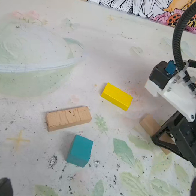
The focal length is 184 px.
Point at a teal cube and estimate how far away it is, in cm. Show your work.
Pixel: (79, 150)
Opposite edges: (70, 147), (90, 155)
Apparent span = sqrt((90 - 70)**2 + (155 - 147)**2) = 22 px
Physical span ~ 3.1 cm
Distance = focal length * physical span / apparent span = 184 * 3.1 / 22 = 25.9 cm
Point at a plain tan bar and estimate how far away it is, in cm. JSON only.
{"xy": [149, 124], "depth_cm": 38.2}
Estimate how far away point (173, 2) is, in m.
0.662
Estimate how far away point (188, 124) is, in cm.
27.3
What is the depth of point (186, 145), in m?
0.264
